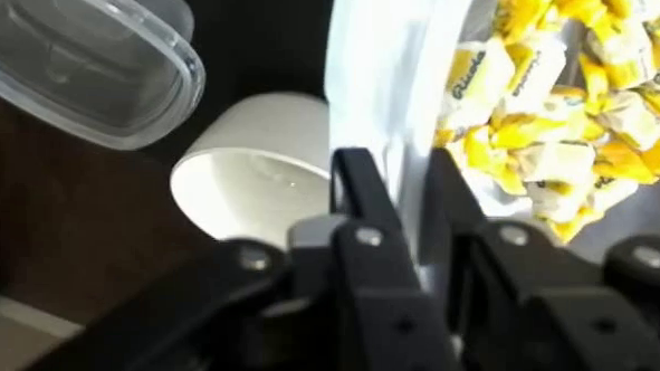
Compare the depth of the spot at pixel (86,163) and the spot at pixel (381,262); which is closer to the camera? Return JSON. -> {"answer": "spot at pixel (381,262)"}
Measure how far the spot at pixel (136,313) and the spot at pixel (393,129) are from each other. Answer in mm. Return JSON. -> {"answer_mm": 73}
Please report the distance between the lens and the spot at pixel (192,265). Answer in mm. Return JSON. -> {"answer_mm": 119}
